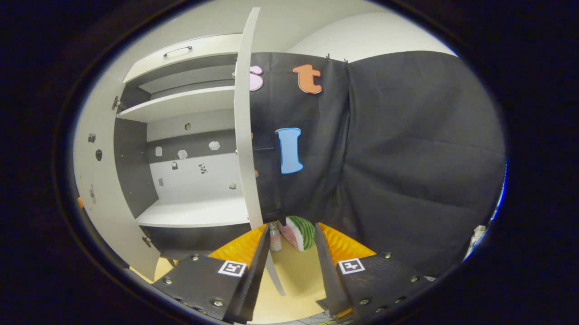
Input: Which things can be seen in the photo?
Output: An open cabinet with shelves, a dark cloth with letter shapes on it, a watermelon-like object and the gripper's two jaws are in view.
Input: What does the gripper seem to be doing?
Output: It seems to be reaching for or holding a watermelon-like object near an open cabinet.
Input: How far into the scene is the spot at 274,237, counting from the camera? [inches] Roughly is fine. Format: JSON
Output: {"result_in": 15}
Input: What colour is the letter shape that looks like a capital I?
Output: Light blue
Input: As seen in the photo, which lies farther from the camera: the spot at pixel 237,192 or the spot at pixel 191,211? Format: JSON
Output: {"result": "spot at pixel 237,192"}
